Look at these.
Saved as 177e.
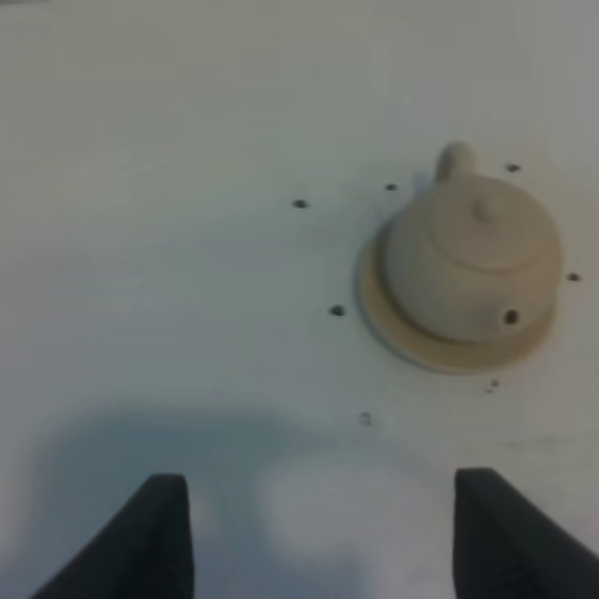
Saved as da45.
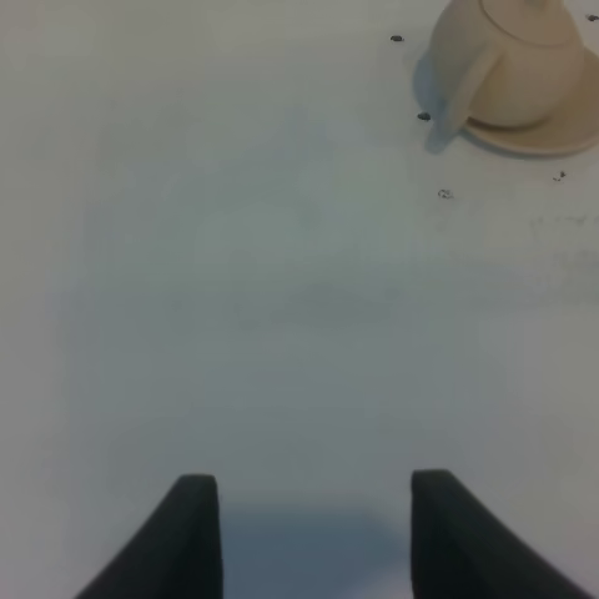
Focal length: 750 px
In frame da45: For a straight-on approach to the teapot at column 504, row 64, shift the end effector 4.5 in right and 1.3 in up.
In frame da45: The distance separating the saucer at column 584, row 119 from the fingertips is 15.6 in.
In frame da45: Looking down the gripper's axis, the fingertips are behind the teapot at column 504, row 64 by 12.8 in.
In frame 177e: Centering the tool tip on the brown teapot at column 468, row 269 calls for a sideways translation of 3.1 in right.
